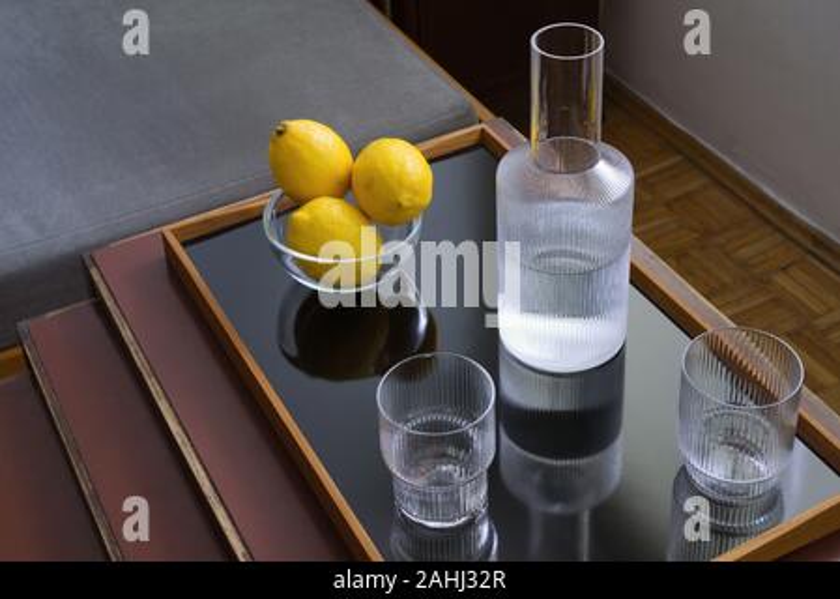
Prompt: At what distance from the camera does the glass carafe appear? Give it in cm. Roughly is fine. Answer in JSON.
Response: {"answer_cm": 144}

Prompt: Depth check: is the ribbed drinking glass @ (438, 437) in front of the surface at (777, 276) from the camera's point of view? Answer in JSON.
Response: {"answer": true}

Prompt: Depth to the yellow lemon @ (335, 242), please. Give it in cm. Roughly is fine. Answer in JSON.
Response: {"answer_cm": 149}

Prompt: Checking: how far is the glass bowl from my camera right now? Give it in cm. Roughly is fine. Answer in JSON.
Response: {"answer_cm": 153}

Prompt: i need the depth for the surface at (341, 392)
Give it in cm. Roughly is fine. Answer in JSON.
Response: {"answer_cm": 148}

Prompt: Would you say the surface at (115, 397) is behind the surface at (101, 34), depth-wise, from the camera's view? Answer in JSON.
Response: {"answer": false}

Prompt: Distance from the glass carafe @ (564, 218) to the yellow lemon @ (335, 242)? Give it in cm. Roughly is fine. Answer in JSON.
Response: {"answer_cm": 17}

